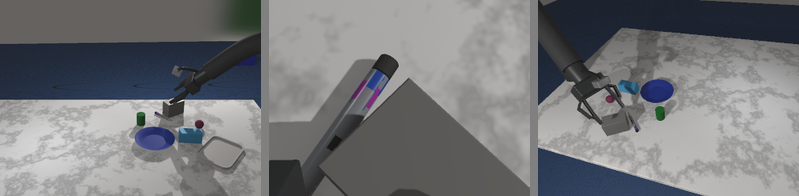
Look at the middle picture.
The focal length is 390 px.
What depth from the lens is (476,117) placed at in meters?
0.235

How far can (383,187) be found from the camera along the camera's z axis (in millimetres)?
152

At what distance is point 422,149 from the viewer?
15.6 centimetres

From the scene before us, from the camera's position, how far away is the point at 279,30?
0.249 metres

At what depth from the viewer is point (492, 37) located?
0.252 meters

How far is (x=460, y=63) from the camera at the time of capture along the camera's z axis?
24.5 centimetres

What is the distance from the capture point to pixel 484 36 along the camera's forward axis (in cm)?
25.2
